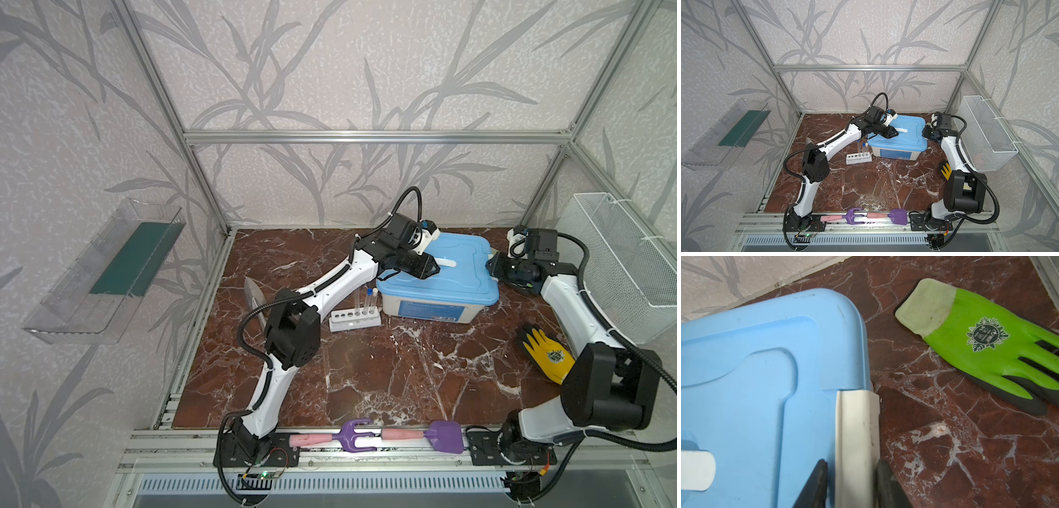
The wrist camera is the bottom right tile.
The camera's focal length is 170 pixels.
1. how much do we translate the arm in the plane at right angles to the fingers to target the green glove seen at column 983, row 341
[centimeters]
right 17.9 and up 1.5
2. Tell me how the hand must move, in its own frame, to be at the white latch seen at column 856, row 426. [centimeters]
right 0.5, up 1.8 and forward 0.9
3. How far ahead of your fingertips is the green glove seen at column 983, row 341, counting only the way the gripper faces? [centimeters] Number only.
15.6
